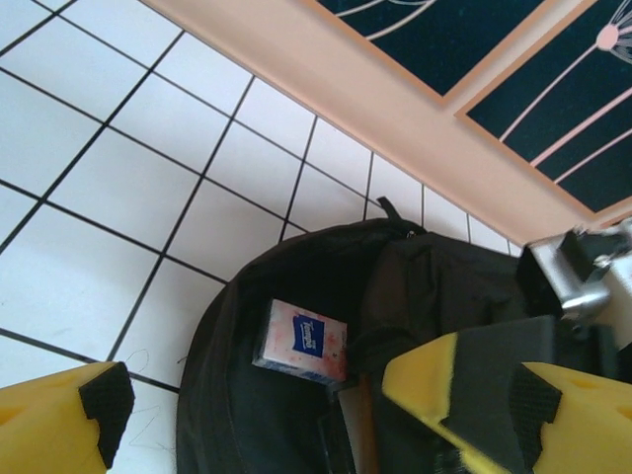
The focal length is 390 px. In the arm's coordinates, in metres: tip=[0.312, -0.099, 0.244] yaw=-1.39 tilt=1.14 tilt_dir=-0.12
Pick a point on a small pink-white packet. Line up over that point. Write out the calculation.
Small pink-white packet: at (301, 341)
Spot straight below the gripper: (125, 456)
Gap right in the picture ≈ 0.106 m
Gap up in the picture ≈ 0.086 m
Picture right, in the arm's axes = (cos(yaw), sin(yaw)) = (cos(-1.39), sin(-1.39)) = (0.180, -0.984)
Picture up, in the arm's axes = (-sin(yaw), cos(yaw)) = (0.984, 0.180)
Move = gap right × picture right + gap up × picture up = 0.106 × (0.180, -0.984) + 0.086 × (0.984, 0.180) = (0.104, -0.089) m
New position = tip + move = (0.312, -0.099) + (0.104, -0.089) = (0.416, -0.188) m
Distance to move = √(0.104² + (-0.089)²) = 0.137 m
Lined up before the move (within 0.02 m)? 0.137 ≥ 0.02, so no
